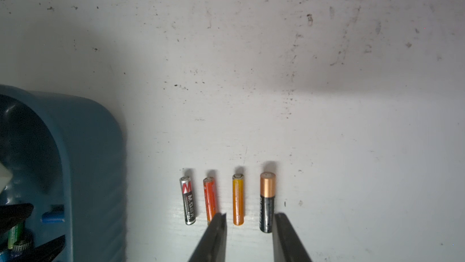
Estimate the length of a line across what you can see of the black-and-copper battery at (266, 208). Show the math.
Actual size ≈ 5.0 cm
Edge pixels: (266, 232), (268, 172)
Apparent size = √((268 − 266)² + (232 − 172)²) = 60 px
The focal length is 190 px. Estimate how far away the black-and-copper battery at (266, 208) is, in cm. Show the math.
Distance from the camera = focal length × actual size ÷ apparent size = 190 × 5.0 ÷ 60 = 15.8 cm
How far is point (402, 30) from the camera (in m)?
0.153
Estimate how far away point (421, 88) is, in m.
0.156
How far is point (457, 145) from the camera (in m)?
0.158
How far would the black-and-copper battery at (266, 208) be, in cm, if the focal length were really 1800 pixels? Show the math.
Distance from the camera = focal length × actual size ÷ apparent size = 1800 × 5.0 ÷ 60 = 150.0 cm
